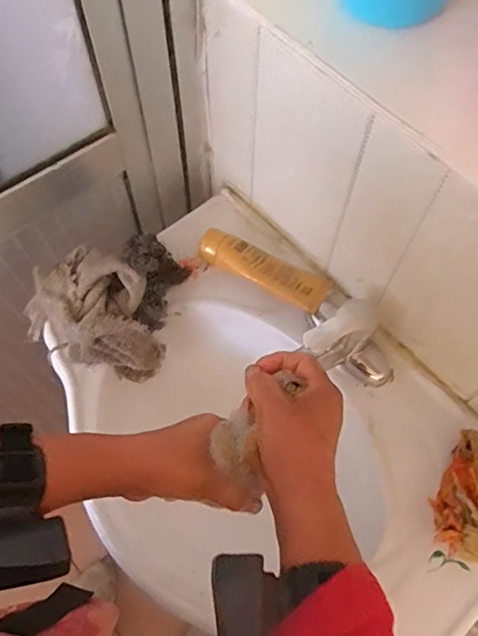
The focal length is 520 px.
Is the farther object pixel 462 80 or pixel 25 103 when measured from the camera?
pixel 25 103

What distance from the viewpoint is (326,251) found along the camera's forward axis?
2.209 ft

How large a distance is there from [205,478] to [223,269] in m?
0.359

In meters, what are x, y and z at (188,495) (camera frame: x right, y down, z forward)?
(-0.037, 0.132, 0.385)

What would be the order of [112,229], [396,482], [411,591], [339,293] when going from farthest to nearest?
[112,229], [339,293], [396,482], [411,591]

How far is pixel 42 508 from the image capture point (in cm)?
34.1

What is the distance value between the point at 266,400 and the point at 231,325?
312 mm

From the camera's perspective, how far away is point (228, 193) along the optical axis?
30.61 inches

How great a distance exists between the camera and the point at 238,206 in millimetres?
768

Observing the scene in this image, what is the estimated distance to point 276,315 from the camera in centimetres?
68.0

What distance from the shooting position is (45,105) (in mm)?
560

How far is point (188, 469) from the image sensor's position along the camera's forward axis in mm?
388

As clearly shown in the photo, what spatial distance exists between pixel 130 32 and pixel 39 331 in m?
0.374

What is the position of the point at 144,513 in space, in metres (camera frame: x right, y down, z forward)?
(-0.106, 0.221, 0.587)

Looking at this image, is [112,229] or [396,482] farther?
[112,229]

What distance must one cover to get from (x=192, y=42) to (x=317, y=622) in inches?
23.00

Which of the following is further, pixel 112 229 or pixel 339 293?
pixel 112 229

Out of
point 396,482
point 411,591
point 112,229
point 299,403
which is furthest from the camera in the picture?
point 112,229

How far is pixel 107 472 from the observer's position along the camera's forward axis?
14.39 inches

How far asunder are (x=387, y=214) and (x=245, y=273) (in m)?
0.219

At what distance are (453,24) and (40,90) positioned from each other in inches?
16.93

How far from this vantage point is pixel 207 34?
58.9cm

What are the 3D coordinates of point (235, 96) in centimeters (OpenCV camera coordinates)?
(-0.4, -26.9, 63.5)
